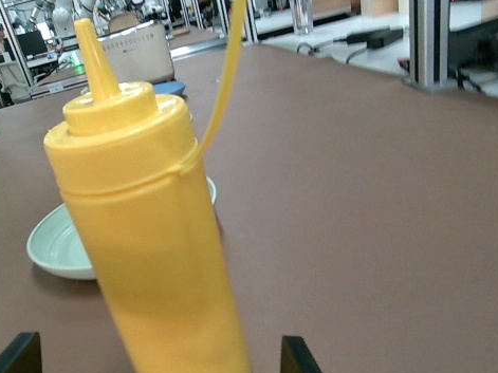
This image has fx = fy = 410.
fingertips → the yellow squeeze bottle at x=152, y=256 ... 3.5 cm
